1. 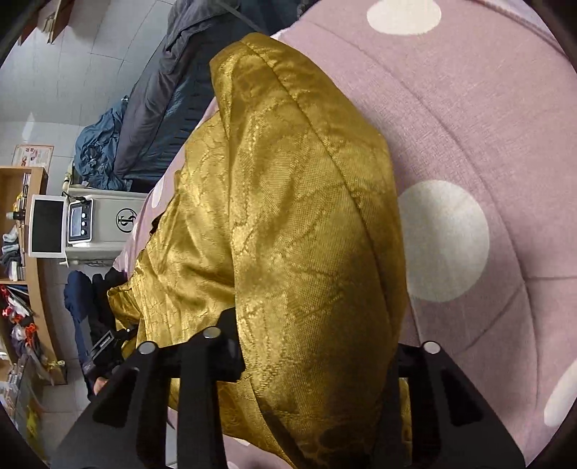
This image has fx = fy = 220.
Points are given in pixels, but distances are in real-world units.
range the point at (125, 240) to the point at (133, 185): 563 mm
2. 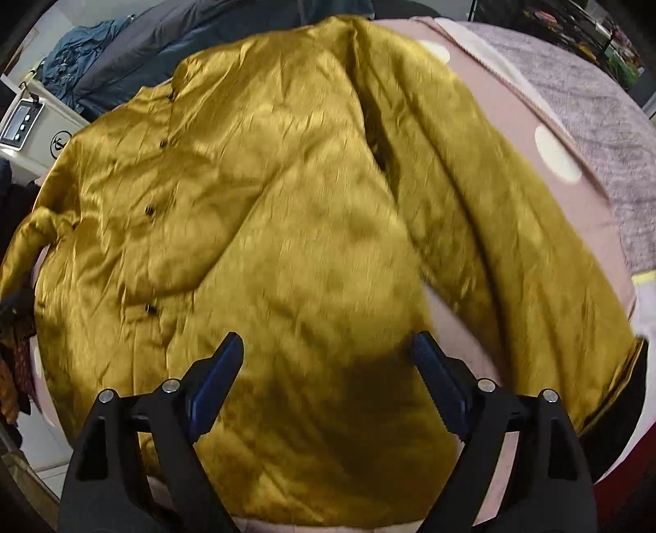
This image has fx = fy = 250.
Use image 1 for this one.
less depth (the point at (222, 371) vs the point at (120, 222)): the point at (222, 371)
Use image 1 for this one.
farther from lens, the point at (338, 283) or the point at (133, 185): the point at (133, 185)
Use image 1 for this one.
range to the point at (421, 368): 61 mm
